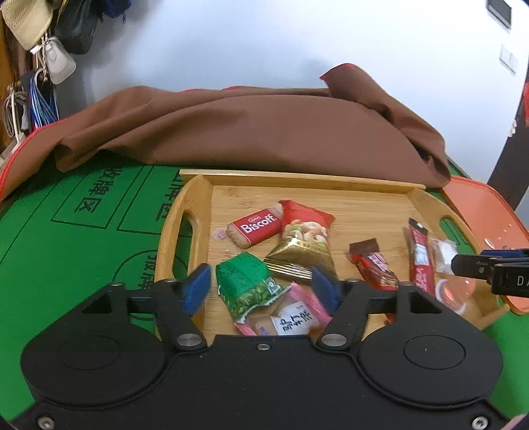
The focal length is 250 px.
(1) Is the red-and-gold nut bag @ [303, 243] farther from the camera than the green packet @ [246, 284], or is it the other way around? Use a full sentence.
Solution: Out of the red-and-gold nut bag @ [303, 243] and the green packet @ [246, 284], the one further from the camera is the red-and-gold nut bag.
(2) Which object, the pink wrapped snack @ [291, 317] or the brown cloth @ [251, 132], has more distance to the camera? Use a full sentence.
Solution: When the pink wrapped snack @ [291, 317] and the brown cloth @ [251, 132] are compared by camera distance, the farther is the brown cloth.
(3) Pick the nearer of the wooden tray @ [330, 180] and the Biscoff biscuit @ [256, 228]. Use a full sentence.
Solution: Comparing how far the wooden tray @ [330, 180] and the Biscoff biscuit @ [256, 228] are from the camera, the nearer is the Biscoff biscuit.
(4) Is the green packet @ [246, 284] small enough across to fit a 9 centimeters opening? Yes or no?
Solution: yes
